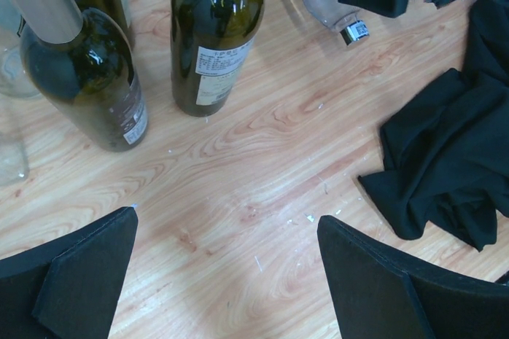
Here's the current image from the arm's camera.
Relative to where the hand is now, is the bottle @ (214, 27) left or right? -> Left.
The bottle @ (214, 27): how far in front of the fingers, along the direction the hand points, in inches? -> Approx. 5.9 in.
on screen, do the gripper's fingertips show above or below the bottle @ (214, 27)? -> Below.
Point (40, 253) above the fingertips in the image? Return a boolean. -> False.
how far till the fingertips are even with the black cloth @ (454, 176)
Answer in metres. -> Approx. 0.180 m.
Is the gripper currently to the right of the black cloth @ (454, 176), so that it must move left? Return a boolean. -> False
